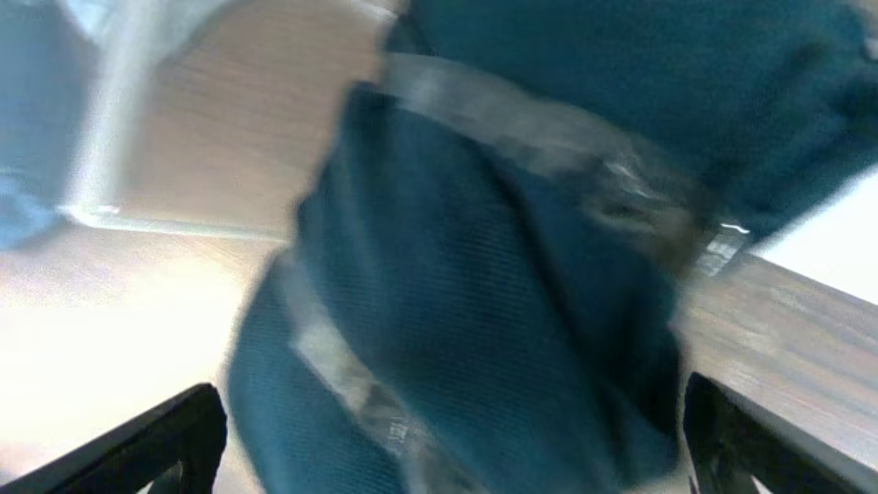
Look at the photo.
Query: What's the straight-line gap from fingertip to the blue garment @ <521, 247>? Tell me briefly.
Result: From the fingertips, the distance to the blue garment @ <521, 247> comes to 1.6in.
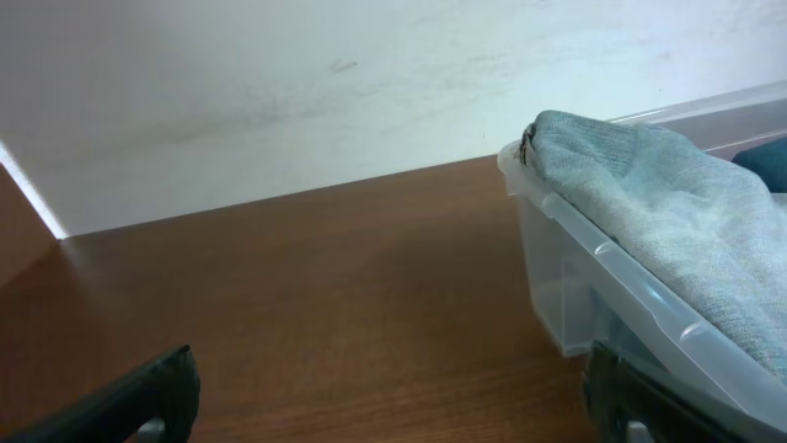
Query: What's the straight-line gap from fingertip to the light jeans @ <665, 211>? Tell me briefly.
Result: From the fingertips, the distance to the light jeans @ <665, 211> comes to 6.4in.
